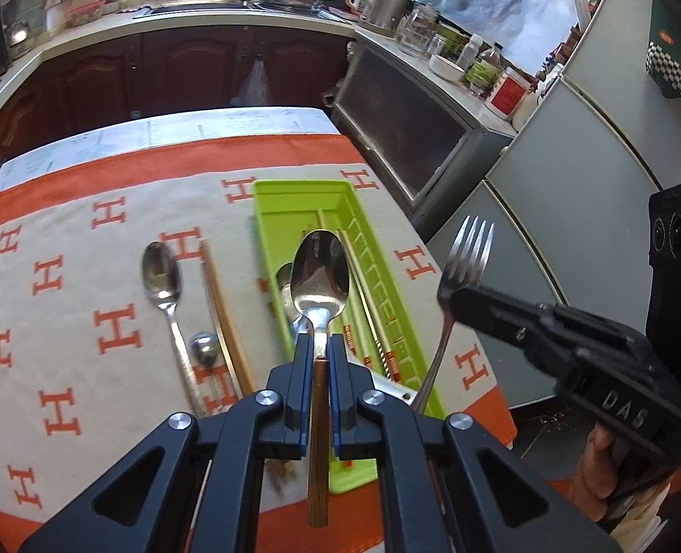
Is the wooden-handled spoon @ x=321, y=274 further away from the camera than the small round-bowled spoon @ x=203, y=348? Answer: no
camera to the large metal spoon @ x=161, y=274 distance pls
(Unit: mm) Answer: approximately 225 mm
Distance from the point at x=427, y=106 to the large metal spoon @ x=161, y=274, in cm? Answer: approximately 75.2 cm
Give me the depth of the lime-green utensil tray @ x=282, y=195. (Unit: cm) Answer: approximately 31.0 cm
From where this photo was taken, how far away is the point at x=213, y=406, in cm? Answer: approximately 20.7 cm
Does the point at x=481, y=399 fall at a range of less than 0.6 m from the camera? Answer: yes
